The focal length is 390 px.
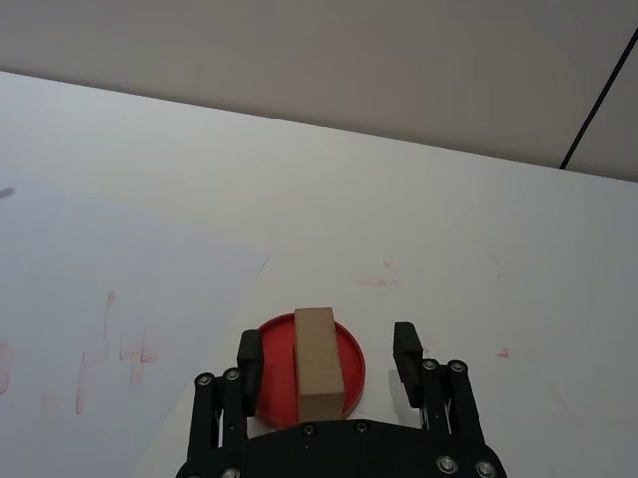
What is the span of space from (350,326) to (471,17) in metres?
0.26

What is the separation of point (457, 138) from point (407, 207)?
0.387ft

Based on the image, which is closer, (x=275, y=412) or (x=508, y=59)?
(x=275, y=412)

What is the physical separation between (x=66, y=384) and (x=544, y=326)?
27.5cm

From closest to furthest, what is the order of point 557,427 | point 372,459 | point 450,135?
point 372,459 < point 557,427 < point 450,135

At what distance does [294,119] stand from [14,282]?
0.28 m

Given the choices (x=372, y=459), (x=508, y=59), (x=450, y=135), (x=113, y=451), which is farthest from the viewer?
(x=450, y=135)

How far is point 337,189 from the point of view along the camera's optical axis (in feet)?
1.04

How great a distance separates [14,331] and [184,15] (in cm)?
30.2

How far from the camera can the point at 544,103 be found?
1.106 feet

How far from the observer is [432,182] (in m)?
0.33

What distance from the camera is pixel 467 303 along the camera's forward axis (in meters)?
0.25

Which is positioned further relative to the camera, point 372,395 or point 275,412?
point 372,395

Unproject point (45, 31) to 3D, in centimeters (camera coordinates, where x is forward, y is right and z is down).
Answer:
(41.7, -29.6, -22.4)

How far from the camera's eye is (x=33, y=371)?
20.2 centimetres

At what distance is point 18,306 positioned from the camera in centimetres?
23.0

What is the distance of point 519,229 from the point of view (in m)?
0.30

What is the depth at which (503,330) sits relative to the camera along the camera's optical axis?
23.9cm

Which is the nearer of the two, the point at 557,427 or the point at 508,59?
the point at 557,427

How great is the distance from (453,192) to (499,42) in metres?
0.13

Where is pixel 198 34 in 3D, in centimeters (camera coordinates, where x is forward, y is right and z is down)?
(37.2, -11.7, -19.6)

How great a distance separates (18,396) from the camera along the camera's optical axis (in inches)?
7.61

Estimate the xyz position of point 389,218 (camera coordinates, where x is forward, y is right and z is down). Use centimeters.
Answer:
(29.8, 5.2, -1.6)
